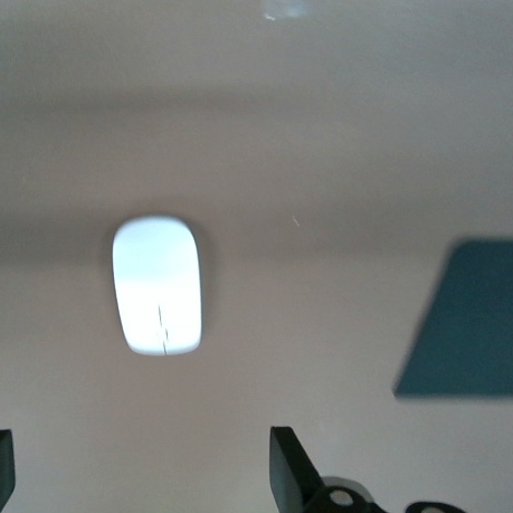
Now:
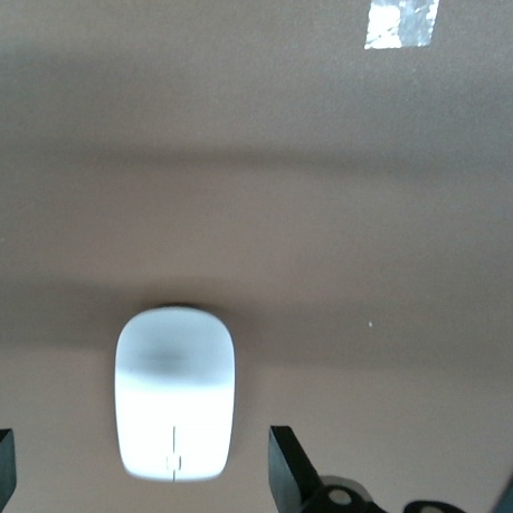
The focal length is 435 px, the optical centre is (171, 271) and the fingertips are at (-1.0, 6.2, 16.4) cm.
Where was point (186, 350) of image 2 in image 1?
[162, 247]
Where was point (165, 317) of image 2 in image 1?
[145, 225]
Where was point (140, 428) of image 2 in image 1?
[135, 308]
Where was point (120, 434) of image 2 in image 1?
[121, 318]
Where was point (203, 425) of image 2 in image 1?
[180, 303]
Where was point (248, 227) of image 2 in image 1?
[198, 154]
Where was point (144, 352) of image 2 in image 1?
[132, 250]
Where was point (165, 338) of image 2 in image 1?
[146, 239]
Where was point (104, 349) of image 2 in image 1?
[104, 253]
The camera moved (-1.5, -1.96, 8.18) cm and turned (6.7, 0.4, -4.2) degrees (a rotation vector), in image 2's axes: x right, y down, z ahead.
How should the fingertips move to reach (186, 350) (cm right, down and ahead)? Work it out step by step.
Match in image 1: (162, 247)
Lens distortion: small
Without the rotation = (162, 247) rotated by (-6.7, -0.4, 4.2) degrees = (159, 297)
Shift in y = 297 - 350 = -53 px
Pixels from centre = 297 - 271 = 26 px
Depth = (focal length · move down - pixels from centre · move ahead) / shift = (435 · (-1.96) - 26 · 8.18) / (-53) = (-852.6 - 212.68) / (-53) = -1065.28 / (-53) = 20.1 cm
Right of the camera = (x - centre x) · depth / focal length = (186 - 171) · 20.1 / 435 = 0.7 cm
Down from the camera = (y - centre y) · depth / focal length = (350 - 271) · 20.1 / 435 = 3.7 cm
From the fingertips = (right, down, depth) - fingertips = (0.7, 3.7, 20.1) - (-1.0, 6.2, 16.4) = (1.7, -2.5, 3.7) cm
Between the fingers? no
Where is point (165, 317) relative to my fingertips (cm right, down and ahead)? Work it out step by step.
Match in image 1: (145, 225)
Lens distortion: small
Without the rotation = (145, 225) rotated by (-6.7, -0.4, 4.2) degrees = (144, 274)
Shift in y = 274 - 317 = -43 px
Pixels from centre = 274 - 271 = 3 px
Depth = (focal length · move down - pixels from centre · move ahead) / shift = (435 · (-1.96) - 3 · 8.18) / (-43) = (-852.6 - 24.54) / (-43) = -877.14 / (-43) = 20.4 cm
Right of the camera = (x - centre x) · depth / focal length = (165 - 171) · 20.4 / 435 = -0.3 cm
Down from the camera = (y - centre y) · depth / focal length = (317 - 271) · 20.4 / 435 = 2.2 cm
From the fingertips = (right, down, depth) - fingertips = (-0.3, 2.2, 20.4) - (-1.0, 6.2, 16.4) = (0.7, -4.0, 4.0) cm
Between the fingers? no
